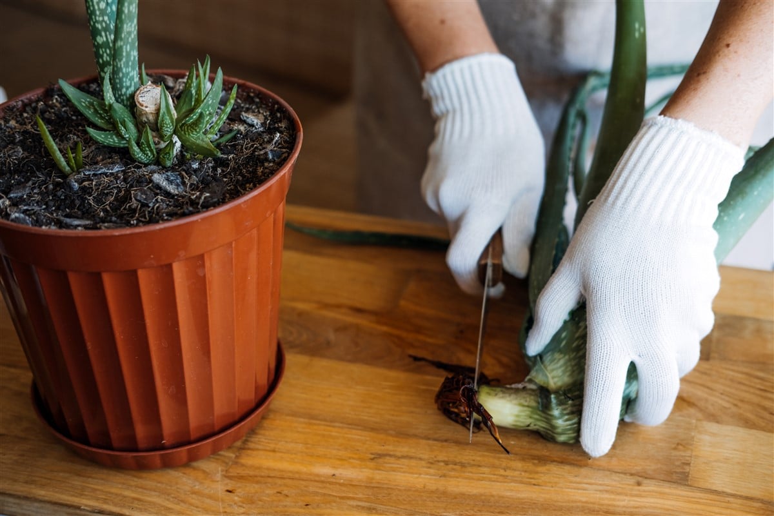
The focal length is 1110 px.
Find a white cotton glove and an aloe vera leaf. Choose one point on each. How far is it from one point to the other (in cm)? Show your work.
White cotton glove: at (644, 275), depth ≈ 67.3 cm
Aloe vera leaf: at (558, 188), depth ≈ 81.4 cm
Difference across the image ≈ 6.8 cm
Depth difference = 81.4 - 67.3 = 14.1 cm
Distance = sqrt(difference across the image^2 + depth difference^2) = sqrt(6.8^2 + 14.1^2) = 15.7 cm
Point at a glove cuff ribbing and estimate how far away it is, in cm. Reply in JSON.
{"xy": [674, 171], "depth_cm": 67.9}
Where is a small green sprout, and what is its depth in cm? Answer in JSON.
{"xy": [57, 155], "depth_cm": 60.2}
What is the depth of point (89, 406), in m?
0.645
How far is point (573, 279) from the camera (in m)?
0.696
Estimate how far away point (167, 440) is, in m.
0.660
